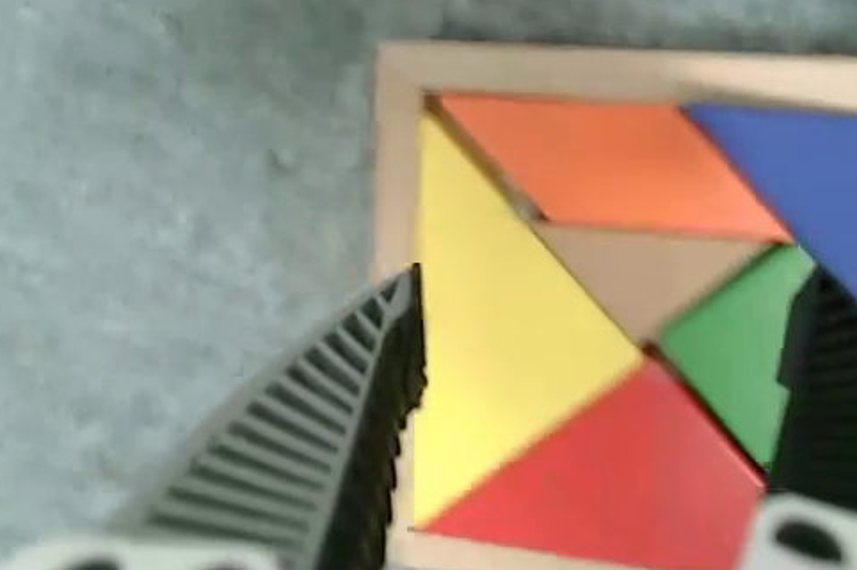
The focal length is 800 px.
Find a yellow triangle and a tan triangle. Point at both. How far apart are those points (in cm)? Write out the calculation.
Yellow triangle: at (491, 322), depth ~ 17.2 cm
Tan triangle: at (642, 274), depth ~ 16.3 cm
Difference across the image ~ 3.3 cm
Depth difference = 17.2 - 16.3 = 0.9 cm
Distance = sqrt(difference across the image**2 + depth difference**2) = sqrt(3.3**2 + 0.9**2) = 3.4 cm
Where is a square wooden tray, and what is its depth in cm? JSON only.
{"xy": [678, 73], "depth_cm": 15.6}
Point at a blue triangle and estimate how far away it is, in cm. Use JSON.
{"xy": [854, 196], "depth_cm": 15.2}
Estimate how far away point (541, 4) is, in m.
0.167
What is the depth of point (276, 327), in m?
0.194
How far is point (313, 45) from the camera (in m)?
0.179
